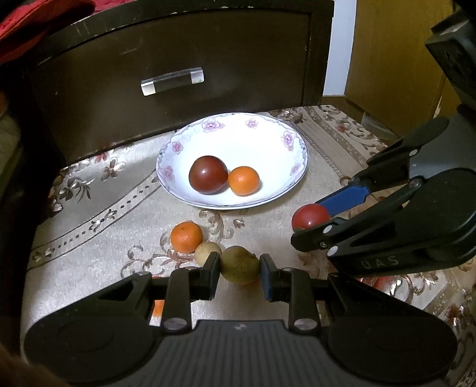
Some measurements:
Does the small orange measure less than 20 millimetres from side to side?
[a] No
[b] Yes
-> a
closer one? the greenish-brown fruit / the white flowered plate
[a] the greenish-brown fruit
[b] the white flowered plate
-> a
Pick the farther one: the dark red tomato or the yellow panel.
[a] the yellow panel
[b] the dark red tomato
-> a
